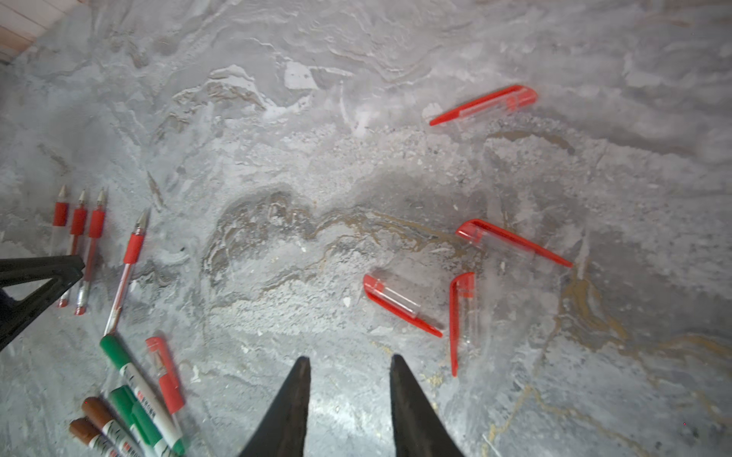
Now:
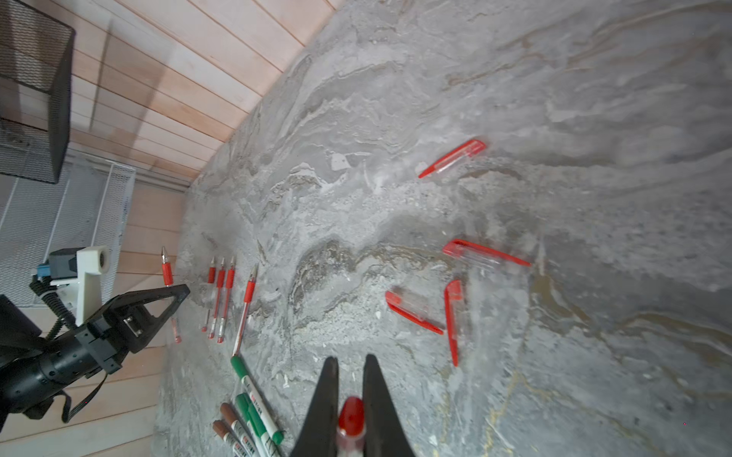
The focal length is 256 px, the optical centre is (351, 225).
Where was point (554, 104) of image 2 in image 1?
[635, 62]
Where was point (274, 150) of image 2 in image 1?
[181, 34]
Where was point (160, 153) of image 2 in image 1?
out of view
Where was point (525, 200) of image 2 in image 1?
[573, 183]
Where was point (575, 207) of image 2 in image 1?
[637, 203]
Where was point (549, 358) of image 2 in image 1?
[572, 373]
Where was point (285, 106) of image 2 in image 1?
out of view
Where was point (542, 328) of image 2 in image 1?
[570, 339]
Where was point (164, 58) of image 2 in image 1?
out of view
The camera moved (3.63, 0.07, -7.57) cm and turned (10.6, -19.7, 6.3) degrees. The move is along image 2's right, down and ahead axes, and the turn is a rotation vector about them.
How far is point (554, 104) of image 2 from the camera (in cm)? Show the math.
Match in image 1: (635, 62)
Lens distortion: small, but non-square pixels can throw off triangulation
Depth by eye ~ 15.8 cm
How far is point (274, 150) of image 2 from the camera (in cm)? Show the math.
Match in image 1: (181, 34)
Lens distortion: small, but non-square pixels can throw off triangulation
Depth by eye ~ 43.4 cm
